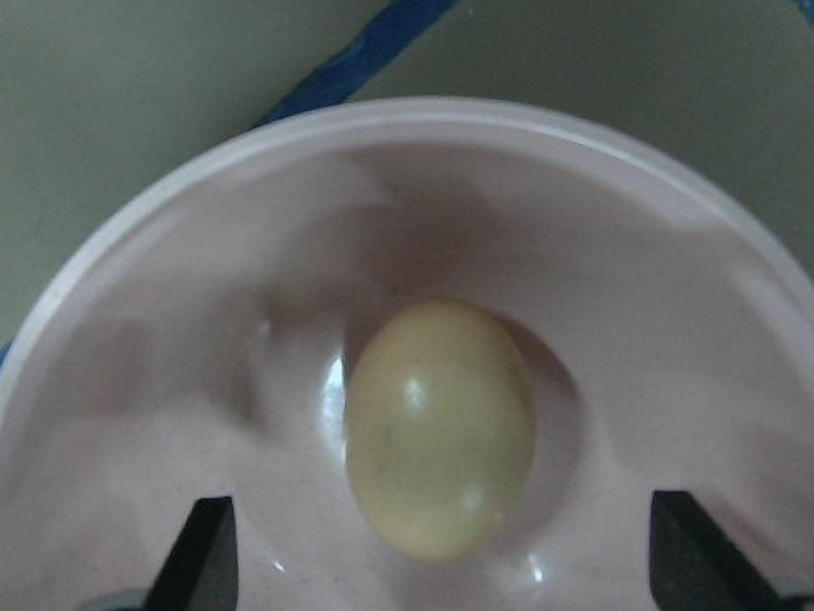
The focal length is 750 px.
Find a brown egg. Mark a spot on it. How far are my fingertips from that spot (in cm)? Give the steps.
Where the fingertips would meet: at (437, 520), depth ≈ 16.0 cm
Brown egg: at (440, 428), depth ≈ 14.8 cm
Ahead = object depth − fingertip depth = 14.8 − 16.0 = -1.2 cm
Right of the fingertips ≈ 0.0 cm
Down from the fingertips ≈ -2.3 cm
Straight-line distance = √(ahead² + right² + down²) = √((-1.2)² + 0.0² + (-2.3)²) = 2.6 cm
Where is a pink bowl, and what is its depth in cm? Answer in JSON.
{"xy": [181, 266], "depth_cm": 13.6}
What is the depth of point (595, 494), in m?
0.176
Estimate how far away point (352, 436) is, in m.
0.158
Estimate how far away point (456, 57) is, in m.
0.175
